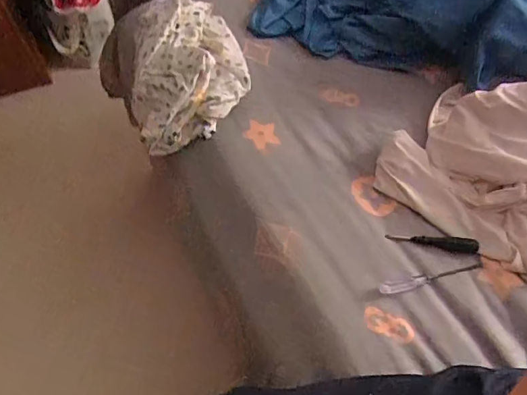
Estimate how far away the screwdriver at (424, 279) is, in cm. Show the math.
Edges: (378, 288), (481, 267)
Real size across the line of sight ≈ 11.4 cm
Size in the image = √((481 - 378)² + (288 - 267)²) = 105 px
Focal length ≈ 470 px
Distance = focal length · real size / size in the image = 470 · 11.4 / 105 = 51.0 cm
